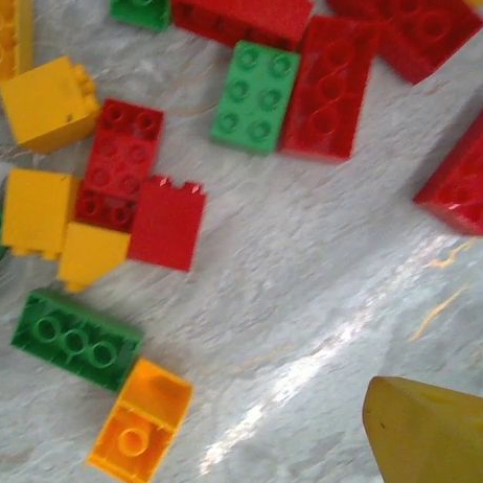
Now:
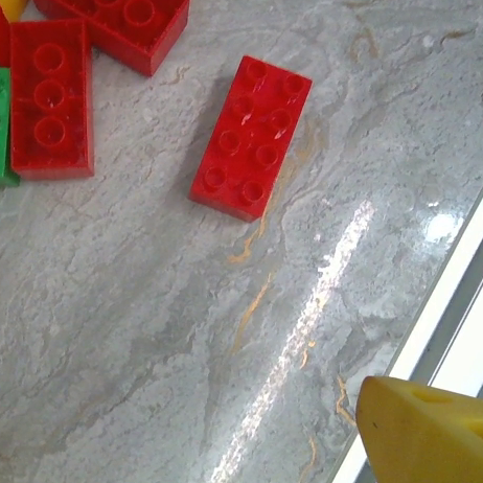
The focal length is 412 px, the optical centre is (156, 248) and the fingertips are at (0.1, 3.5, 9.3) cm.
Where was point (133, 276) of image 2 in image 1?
[345, 256]
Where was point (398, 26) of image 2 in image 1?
out of view
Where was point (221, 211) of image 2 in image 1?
[440, 220]
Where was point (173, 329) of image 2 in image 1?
[367, 308]
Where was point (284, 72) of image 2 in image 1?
out of view
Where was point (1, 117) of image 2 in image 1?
[282, 99]
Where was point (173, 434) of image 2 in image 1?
[344, 389]
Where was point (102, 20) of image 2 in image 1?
[398, 28]
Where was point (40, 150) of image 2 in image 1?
[310, 136]
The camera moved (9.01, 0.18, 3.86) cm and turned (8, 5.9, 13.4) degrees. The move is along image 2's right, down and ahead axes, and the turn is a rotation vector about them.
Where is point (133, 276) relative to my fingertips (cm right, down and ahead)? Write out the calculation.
Same point in image 1: (345, 256)
Lens distortion: small
Corrected for the turn = (345, 256) rotated by (-8, -5.9, -13.4) degrees = (300, 274)
Parallax in x = 300 - 133 = 167 px
Pixels from centre = 300 - 156 = 144 px
Depth = (focal length × move right - pixels from centre × move ahead) / parallax = (412 × 9.01 - 144 × 3.86) / 167 = (3712.12 - 555.84) / 167 = 3156.28 / 167 = 18.9 cm
Right of the camera = (x - centre x) × depth / focal length = (133 - 156) × 18.9 / 412 = -1.1 cm
Down from the camera = (y - centre y) × depth / focal length = (276 - 248) × 18.9 / 412 = 1.3 cm
From the fingertips = (right, down, depth) - fingertips = (-1.1, 1.3, 18.9) - (0.1, 3.5, 9.3) = (-1.2, -2.2, 9.6) cm
Would the fingertips close on that exact spot? no
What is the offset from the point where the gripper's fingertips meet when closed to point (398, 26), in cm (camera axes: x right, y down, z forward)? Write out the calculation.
Same point in image 1: out of view, so can't triangulate
Estimated depth ≈ 19.3 cm
Right of the camera ≈ 11.5 cm
Down from the camera ≈ -10.6 cm
From the fingertips = (right, down, depth) - fingertips = (11.5, -10.6, 19.3) - (0.1, 3.5, 9.3) = (11.4, -14.1, 10.0) cm
Would the fingertips close on that exact spot? no
